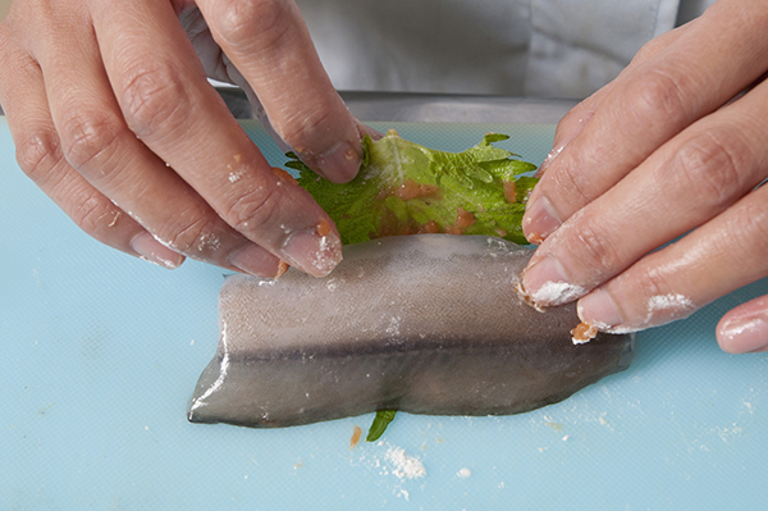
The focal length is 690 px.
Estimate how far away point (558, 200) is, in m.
0.146
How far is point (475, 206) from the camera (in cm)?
17.1
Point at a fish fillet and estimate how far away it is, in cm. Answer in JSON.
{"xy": [396, 338], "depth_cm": 15.6}
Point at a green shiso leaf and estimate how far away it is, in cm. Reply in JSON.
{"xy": [424, 197], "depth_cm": 17.0}
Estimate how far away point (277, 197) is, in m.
0.135
